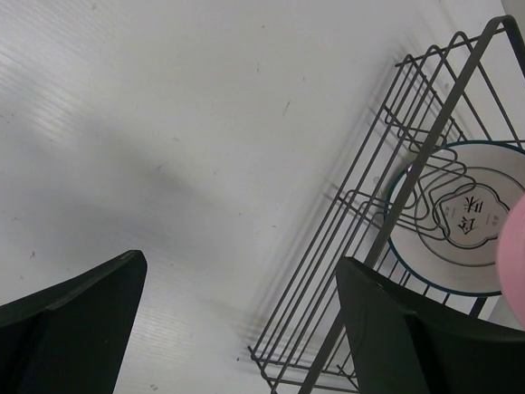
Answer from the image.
Measured from the fingertips, the white plate at x=457, y=207 is 0.353m away.
To reach the rack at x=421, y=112, the hand has to go right.
Seen from the wrist camera, the pink plate at x=523, y=264 is offset from the fingertips by 0.263m right.
Along the gripper's pointing direction, the pink plate at x=523, y=264 lies ahead of the fingertips by 0.101m.
